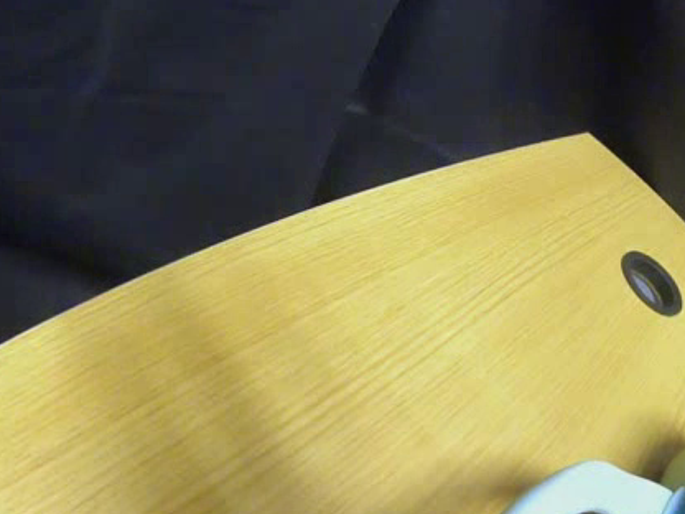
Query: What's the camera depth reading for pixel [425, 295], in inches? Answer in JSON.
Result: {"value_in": 8.2}
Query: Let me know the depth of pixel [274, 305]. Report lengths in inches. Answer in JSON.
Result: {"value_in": 7.1}
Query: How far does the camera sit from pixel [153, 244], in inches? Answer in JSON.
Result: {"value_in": 23.9}
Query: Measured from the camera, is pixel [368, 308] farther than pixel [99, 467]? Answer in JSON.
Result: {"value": true}
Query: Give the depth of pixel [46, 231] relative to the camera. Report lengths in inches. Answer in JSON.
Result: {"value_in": 22.5}
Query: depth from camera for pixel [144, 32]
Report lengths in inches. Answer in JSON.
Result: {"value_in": 16.3}
